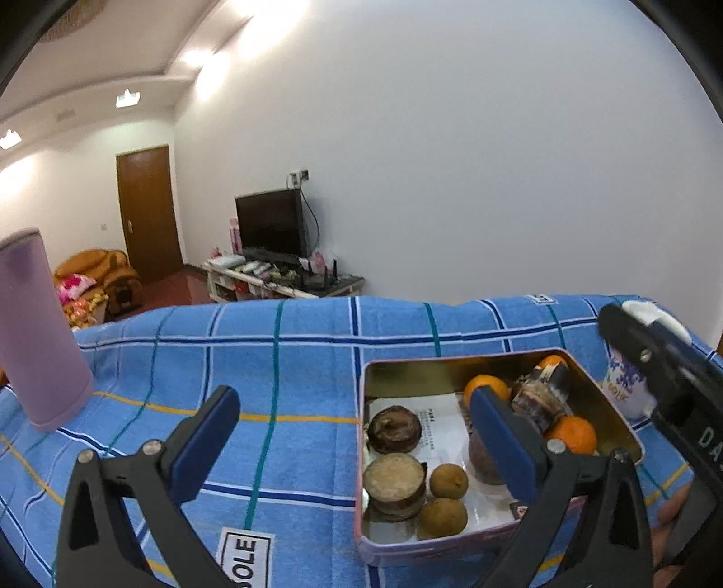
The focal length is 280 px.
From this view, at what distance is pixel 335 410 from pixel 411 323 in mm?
113

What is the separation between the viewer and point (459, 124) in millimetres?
951

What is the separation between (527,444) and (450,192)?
49.52 inches

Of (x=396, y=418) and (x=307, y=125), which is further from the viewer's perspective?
(x=307, y=125)

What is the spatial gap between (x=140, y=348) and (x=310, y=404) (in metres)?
0.23

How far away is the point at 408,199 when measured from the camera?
49.80 inches

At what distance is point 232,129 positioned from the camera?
1990 mm

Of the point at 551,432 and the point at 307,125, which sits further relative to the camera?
the point at 307,125

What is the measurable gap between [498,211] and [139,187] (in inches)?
178.14

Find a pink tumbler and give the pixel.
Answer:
(36,330)

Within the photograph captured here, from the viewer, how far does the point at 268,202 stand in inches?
67.96

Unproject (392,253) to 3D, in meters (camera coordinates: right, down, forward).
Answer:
(0.203, -0.293, 1.438)

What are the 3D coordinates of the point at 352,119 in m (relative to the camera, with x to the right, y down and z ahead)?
(-0.008, -1.053, 1.272)

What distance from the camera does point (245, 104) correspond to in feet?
5.81

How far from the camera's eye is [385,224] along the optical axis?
4.595ft

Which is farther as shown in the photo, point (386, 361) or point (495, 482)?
point (386, 361)

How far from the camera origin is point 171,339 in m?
0.27

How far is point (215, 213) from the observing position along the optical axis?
2.63 m

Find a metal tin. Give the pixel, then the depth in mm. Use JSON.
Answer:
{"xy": [453, 363], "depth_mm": 225}
